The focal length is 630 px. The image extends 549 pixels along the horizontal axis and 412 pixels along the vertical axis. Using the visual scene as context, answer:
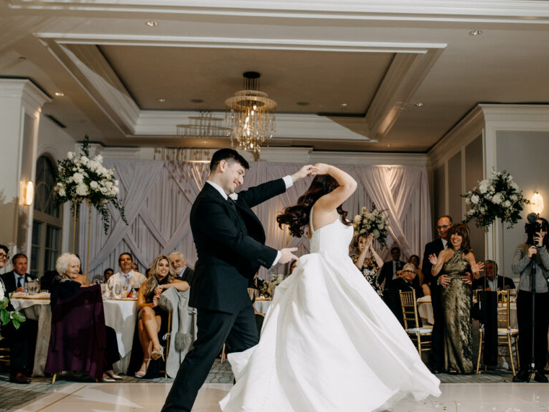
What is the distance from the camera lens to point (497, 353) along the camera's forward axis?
6.83 meters

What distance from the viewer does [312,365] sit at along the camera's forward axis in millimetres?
3478

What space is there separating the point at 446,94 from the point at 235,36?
3457mm

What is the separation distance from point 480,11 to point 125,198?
24.9ft

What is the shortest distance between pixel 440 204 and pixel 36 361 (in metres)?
8.35

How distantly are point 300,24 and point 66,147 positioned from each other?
653 cm

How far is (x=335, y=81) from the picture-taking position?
9.22 m

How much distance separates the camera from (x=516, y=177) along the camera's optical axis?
30.7 ft

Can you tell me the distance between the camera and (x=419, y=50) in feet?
24.0

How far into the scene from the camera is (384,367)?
143 inches

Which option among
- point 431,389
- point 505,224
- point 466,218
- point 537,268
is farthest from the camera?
point 505,224

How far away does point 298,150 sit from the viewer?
12070 millimetres

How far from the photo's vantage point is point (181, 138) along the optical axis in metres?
11.4

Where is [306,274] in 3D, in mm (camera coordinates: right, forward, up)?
(195, 3736, -411)

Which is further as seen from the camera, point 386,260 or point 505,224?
point 386,260

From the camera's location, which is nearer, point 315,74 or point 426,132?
point 315,74

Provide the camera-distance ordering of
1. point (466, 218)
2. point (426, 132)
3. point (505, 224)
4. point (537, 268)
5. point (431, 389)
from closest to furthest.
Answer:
1. point (431, 389)
2. point (537, 268)
3. point (466, 218)
4. point (505, 224)
5. point (426, 132)

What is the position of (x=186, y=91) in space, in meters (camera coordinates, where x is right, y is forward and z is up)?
(-1.38, 9.95, 1.79)

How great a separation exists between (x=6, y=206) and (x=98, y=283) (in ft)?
10.4

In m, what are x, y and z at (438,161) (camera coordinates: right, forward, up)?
(3.26, 12.33, 0.89)

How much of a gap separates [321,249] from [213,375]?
315 cm

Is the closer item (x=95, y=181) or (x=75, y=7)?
(x=75, y=7)

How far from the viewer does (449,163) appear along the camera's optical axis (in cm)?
1158
